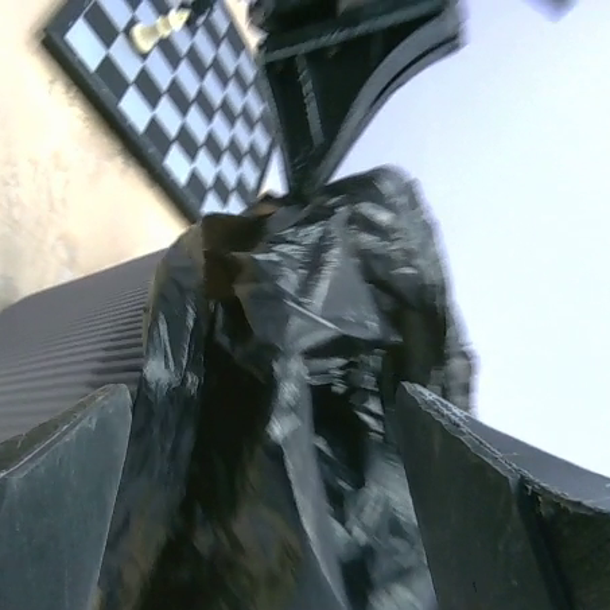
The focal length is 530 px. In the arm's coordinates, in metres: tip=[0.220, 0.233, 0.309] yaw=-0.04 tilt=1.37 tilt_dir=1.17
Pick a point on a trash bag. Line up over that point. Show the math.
Trash bag: pixel (265, 525)
Going straight down, the gripper lands at: (159, 404)
Gap right in the image ≈ 0.017 m
Gap up in the image ≈ -0.036 m
Image right, in the arm's axes = (cos(yaw), sin(yaw)) = (cos(-0.04), sin(-0.04)) = (0.999, -0.040)
Image up, in the arm's axes = (-sin(yaw), cos(yaw)) = (0.040, 0.999)
Move = gap right * image right + gap up * image up = 0.017 * (0.999, -0.040) + (-0.036) * (0.040, 0.999) = (0.016, -0.037) m
Goal = tip + move = (0.220, 0.233) + (0.016, -0.037) = (0.236, 0.196) m
Length of the move = sqrt(0.016^2 + (-0.037)^2) = 0.040 m
Already lined up (within 0.02 m)? 0.040 >= 0.02, so no
